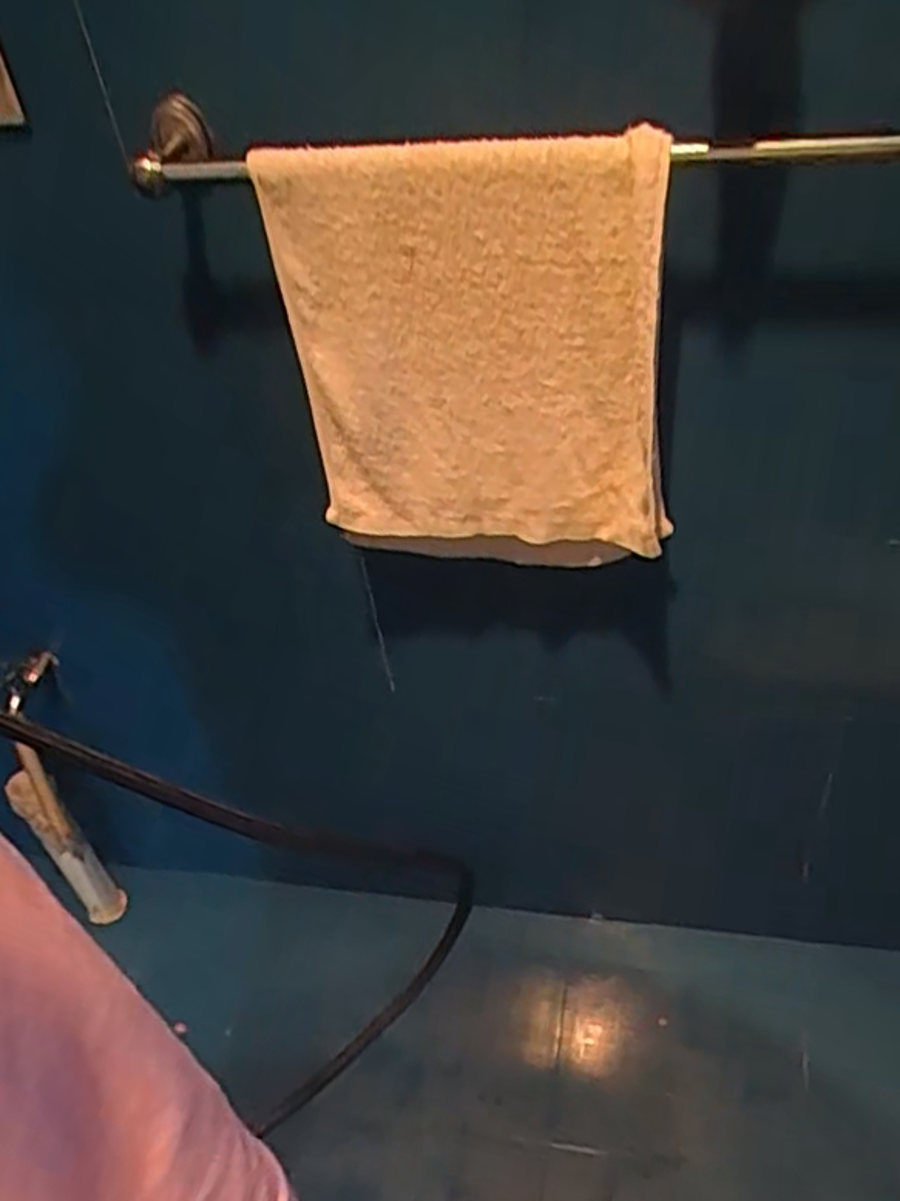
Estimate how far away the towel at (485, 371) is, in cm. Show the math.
Endpoints: (457, 140), (457, 555)
True size ≈ 33.7 cm
Size in the image = 555 − 140 = 415 px
Focal length ≈ 970 px
Distance from the camera = focal length × true size ÷ size in the image = 970 × 33.7 ÷ 415 = 78.8 cm
